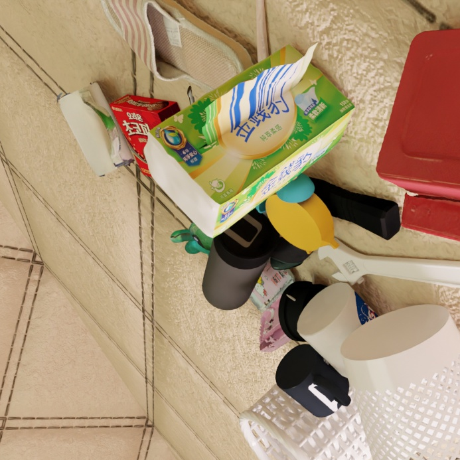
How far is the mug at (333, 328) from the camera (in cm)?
82.3
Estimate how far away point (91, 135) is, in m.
0.977
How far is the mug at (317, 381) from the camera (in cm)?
82.5
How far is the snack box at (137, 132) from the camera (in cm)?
97.3
